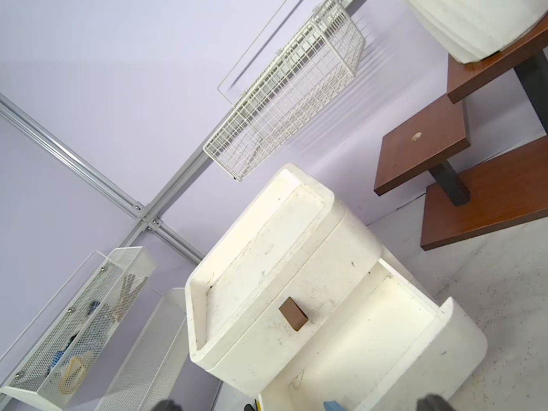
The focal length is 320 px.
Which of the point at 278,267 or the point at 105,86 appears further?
the point at 105,86

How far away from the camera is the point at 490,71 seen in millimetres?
343

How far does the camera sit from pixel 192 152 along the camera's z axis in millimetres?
768

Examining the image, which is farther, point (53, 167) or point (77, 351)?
point (53, 167)

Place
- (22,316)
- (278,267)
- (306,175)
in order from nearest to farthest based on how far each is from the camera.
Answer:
(278,267) → (306,175) → (22,316)

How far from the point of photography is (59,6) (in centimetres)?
66.9

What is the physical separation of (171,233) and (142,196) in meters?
0.126

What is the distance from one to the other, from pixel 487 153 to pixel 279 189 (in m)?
0.388

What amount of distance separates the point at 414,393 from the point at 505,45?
347 millimetres

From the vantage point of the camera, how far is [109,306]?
0.719 meters

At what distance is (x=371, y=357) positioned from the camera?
40.2cm

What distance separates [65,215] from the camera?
2.740 ft

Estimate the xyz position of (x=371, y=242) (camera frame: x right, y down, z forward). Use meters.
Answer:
(0.128, 0.046, 0.407)

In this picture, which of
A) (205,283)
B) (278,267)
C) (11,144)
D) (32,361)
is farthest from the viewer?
(11,144)

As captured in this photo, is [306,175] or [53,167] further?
[53,167]

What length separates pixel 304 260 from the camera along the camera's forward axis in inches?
15.18

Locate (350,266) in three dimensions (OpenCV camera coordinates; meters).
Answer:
(0.099, 0.073, 0.400)

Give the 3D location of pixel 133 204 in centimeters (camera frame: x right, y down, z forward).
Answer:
(-38.5, 0.1, 92.2)

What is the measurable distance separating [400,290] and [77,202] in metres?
0.814

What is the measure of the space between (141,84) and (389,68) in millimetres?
498

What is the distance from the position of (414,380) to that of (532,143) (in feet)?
1.478

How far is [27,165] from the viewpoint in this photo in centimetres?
83.2

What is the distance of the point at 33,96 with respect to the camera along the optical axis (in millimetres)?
815
